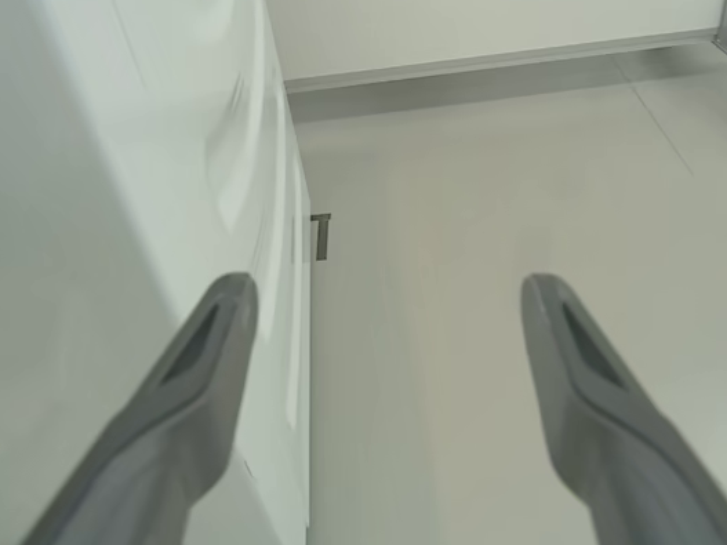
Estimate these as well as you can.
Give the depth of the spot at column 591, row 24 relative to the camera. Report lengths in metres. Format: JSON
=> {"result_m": 0.853}
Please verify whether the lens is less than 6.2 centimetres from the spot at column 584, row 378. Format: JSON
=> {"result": false}
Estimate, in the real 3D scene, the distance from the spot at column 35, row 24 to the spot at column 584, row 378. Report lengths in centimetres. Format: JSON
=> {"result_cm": 17.3}
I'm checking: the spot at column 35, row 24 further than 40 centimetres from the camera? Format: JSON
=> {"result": false}
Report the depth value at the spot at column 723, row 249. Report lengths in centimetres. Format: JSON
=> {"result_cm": 67.1}
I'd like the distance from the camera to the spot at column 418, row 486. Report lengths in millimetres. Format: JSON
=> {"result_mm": 510}
